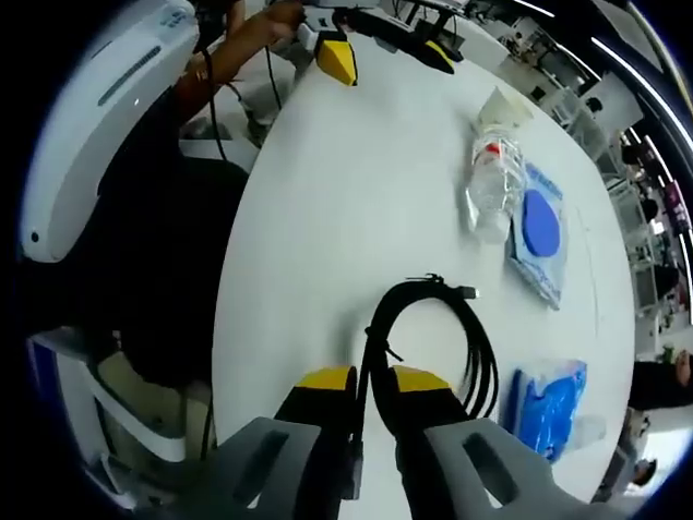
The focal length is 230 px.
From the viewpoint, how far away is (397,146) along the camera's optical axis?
0.23 m

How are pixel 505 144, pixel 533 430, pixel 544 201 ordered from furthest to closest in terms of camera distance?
1. pixel 544 201
2. pixel 505 144
3. pixel 533 430

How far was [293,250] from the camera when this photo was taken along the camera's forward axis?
17.8 centimetres

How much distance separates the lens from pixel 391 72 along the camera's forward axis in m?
0.30

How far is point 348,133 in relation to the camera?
0.23 m

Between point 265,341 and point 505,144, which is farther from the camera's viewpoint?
point 505,144

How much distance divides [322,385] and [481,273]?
0.19 meters

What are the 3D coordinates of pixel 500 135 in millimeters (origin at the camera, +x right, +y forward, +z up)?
(184, 206, 156)

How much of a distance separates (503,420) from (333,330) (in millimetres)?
212

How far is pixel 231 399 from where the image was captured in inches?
5.34

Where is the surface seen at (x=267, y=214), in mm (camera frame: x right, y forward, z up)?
(-66, 183, 38)

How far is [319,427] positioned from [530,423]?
223 millimetres

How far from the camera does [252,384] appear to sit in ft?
0.47

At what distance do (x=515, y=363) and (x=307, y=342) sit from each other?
0.22m

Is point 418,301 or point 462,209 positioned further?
point 462,209

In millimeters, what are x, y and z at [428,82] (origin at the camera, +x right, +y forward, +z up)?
(139, 309, 327)

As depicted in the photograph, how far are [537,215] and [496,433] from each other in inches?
11.95

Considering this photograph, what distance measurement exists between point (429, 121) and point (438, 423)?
13.02 inches

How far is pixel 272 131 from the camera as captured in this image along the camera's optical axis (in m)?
0.21

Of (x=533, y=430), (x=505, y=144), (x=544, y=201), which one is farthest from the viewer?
(x=544, y=201)

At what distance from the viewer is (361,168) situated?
0.699 ft

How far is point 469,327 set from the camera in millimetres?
180
